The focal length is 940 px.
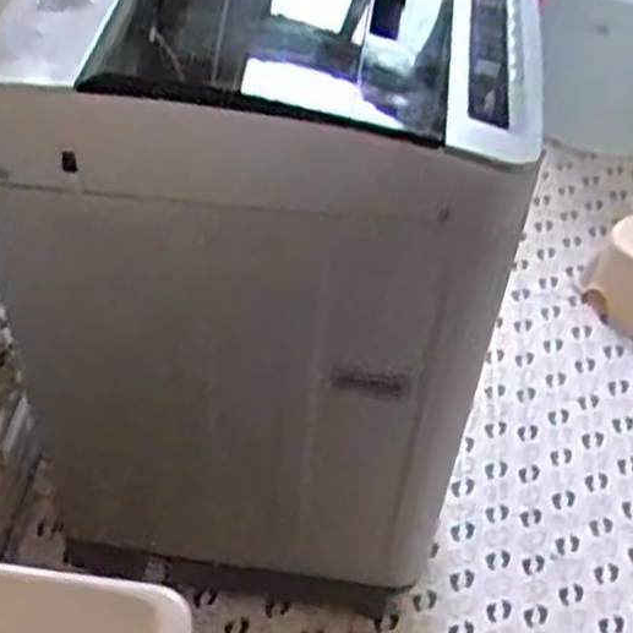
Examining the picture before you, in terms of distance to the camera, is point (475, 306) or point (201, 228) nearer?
point (201, 228)

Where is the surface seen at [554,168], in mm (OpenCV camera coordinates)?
(487, -295, 2107)

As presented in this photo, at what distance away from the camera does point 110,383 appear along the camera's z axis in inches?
46.85

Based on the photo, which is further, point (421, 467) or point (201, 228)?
point (421, 467)

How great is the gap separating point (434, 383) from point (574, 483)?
1.714 feet

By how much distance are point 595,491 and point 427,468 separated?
42.3 centimetres

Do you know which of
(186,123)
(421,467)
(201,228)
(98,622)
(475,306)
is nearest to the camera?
(98,622)

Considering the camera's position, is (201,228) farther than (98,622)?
Yes

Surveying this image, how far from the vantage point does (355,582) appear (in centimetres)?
139.2

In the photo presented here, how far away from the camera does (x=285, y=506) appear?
133.2 centimetres

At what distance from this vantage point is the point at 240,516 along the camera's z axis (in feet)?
4.392

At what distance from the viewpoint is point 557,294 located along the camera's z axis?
188.7cm

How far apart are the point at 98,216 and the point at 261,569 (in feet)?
2.116

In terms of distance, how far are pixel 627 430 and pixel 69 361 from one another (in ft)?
3.215

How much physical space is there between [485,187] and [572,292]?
101.0 cm

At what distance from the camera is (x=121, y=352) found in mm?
1157

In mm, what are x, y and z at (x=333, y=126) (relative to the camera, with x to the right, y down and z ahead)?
(12, -162, 871)

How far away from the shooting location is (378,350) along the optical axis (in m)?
1.166

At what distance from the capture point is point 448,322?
112.7 cm

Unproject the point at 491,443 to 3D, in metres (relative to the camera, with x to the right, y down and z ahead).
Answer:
(0.300, 0.224, 1.649)

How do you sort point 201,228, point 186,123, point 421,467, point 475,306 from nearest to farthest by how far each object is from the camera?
point 186,123 < point 201,228 < point 475,306 < point 421,467

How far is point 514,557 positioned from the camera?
1.485m

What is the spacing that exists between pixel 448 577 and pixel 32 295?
2.577 ft
